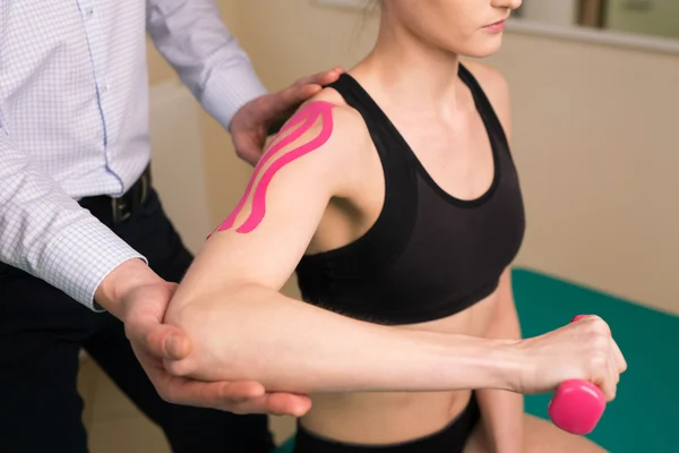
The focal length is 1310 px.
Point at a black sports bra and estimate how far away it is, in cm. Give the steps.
Location: (419, 232)
Edges: (360, 318), (498, 121)
Apparent size = sqrt((498 - 360)^2 + (318 - 121)^2) = 241 px
Real size ≈ 21.9 cm
Distance from the camera = focal length * real size / apparent size = 1310 * 21.9 / 241 = 119.0 cm
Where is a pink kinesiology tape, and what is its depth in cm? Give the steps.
Location: (281, 162)
Edges: (223, 230), (327, 102)
Apparent size = sqrt((327 - 223)^2 + (230 - 102)^2) = 165 px
Real size ≈ 13.7 cm
Distance from the camera = focal length * real size / apparent size = 1310 * 13.7 / 165 = 108.8 cm
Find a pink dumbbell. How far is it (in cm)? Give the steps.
Location: (577, 404)
Edges: (575, 433), (583, 315)
Apparent size = sqrt((583 - 575)^2 + (433 - 315)^2) = 118 px
Real size ≈ 8.5 cm
Distance from the camera = focal length * real size / apparent size = 1310 * 8.5 / 118 = 94.4 cm
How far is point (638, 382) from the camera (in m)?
1.565
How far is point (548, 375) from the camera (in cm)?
95.7
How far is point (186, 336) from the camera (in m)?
0.954
